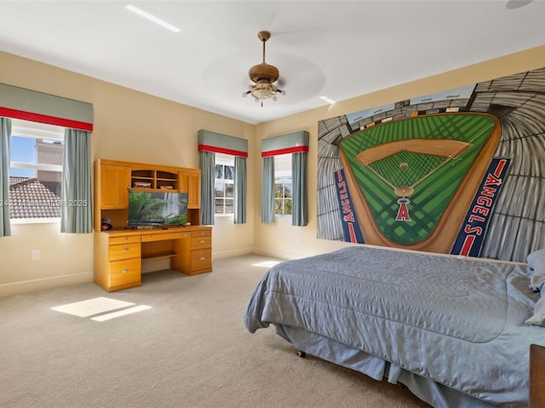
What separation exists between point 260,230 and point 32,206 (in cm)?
368

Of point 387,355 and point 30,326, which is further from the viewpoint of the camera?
point 30,326

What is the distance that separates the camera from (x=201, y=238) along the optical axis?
4.32m

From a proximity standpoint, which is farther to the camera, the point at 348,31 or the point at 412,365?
the point at 348,31

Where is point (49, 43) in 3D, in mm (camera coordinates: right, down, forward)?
(-2429, -1750, 3012)

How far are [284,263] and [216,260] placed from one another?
10.6ft

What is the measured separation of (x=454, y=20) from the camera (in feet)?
8.43

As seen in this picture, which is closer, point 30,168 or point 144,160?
point 30,168

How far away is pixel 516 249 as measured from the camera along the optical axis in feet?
10.0

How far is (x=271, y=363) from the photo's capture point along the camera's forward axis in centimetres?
198

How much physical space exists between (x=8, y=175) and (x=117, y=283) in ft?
5.70

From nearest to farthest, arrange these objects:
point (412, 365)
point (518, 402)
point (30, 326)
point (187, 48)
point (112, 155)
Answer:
point (518, 402), point (412, 365), point (30, 326), point (187, 48), point (112, 155)

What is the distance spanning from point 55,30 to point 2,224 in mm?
2165

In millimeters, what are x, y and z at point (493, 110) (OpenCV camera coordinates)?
(2561, -1082, 3218)

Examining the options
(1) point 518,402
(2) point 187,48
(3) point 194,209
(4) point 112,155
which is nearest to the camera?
(1) point 518,402

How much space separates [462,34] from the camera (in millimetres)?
2765

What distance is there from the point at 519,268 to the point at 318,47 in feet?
9.24

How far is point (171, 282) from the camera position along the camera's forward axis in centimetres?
389

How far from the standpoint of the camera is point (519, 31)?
8.91 ft

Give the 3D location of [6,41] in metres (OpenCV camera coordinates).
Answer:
(-2.86, -1.75, 2.97)

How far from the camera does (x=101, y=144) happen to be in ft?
12.7

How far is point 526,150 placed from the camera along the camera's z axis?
302 centimetres

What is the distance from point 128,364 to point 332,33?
3364 mm
